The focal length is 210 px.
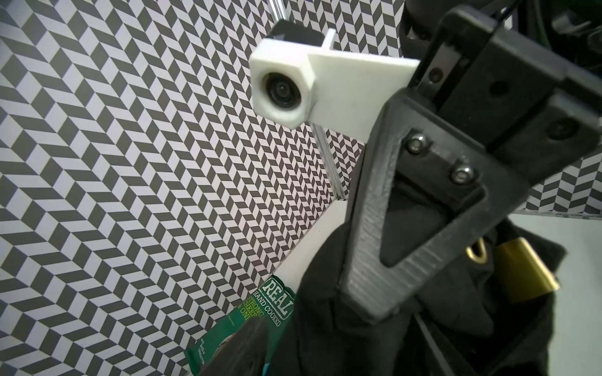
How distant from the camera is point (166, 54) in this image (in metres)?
0.42

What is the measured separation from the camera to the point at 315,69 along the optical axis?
0.11 m

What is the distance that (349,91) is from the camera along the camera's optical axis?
111 millimetres

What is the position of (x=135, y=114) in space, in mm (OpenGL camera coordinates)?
(-340, 151, -392)

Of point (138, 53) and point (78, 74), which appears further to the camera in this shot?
point (138, 53)

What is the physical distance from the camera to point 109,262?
0.38 m

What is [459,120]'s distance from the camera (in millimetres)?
81

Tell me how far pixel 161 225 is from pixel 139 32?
0.34m

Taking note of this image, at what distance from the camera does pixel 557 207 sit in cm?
48.1

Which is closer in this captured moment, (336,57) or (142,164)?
(336,57)

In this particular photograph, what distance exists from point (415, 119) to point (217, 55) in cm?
56.9

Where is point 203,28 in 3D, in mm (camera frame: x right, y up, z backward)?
(-252, 357, -463)

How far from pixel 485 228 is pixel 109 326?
589 mm

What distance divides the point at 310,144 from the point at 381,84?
66.8cm

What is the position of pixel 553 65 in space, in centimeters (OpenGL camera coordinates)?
(7.5, 4.1, -6.7)

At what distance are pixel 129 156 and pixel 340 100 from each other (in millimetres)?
457

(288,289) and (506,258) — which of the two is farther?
(288,289)

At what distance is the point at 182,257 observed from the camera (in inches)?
18.68

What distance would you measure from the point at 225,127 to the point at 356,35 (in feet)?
1.32

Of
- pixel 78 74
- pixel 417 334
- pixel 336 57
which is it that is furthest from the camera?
pixel 78 74

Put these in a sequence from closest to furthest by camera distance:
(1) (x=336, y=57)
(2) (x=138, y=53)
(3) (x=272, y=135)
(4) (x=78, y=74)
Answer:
1. (1) (x=336, y=57)
2. (4) (x=78, y=74)
3. (2) (x=138, y=53)
4. (3) (x=272, y=135)

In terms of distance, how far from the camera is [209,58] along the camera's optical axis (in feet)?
1.57

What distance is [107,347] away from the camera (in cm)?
39.1
